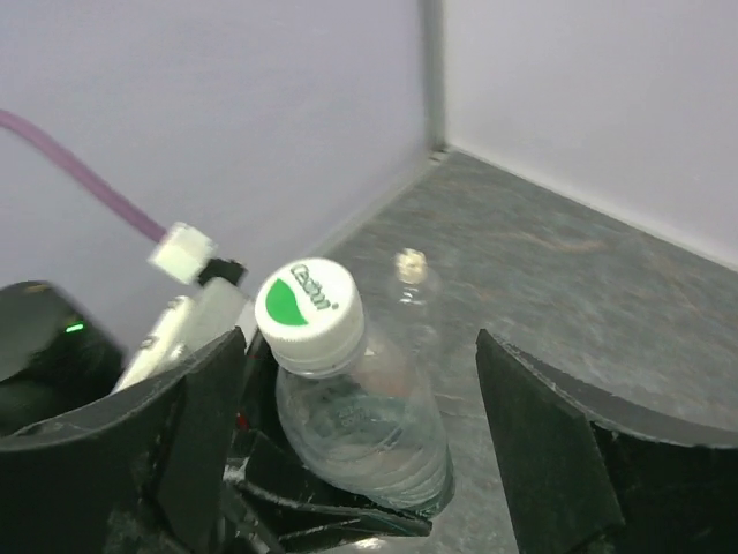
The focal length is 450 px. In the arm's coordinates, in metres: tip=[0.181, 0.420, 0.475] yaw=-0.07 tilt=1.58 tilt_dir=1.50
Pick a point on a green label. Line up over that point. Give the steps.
Green label: at (283, 308)
Spot straight below the gripper: (361, 340)
Offset right in the picture ≈ -0.016 m
Offset up in the picture ≈ -0.007 m, ignoring height (the point only appears above the landing spot because of the viewpoint)
Picture right, in the arm's axes = (cos(yaw), sin(yaw)) = (cos(-0.07), sin(-0.07)) = (0.998, -0.070)
Picture up, in the arm's axes = (-sin(yaw), cos(yaw)) = (0.070, 0.998)
Move = offset right × picture right + offset up × picture up = -0.016 × (0.998, -0.070) + (-0.007) × (0.070, 0.998) = (-0.016, -0.006) m
New position = tip + move = (0.181, 0.420) + (-0.016, -0.006) = (0.165, 0.414) m
Distance to move = √((-0.016)² + (-0.006)²) = 0.017 m
Lined up before moving (within 0.02 m)? 0.017 < 0.02, so yes
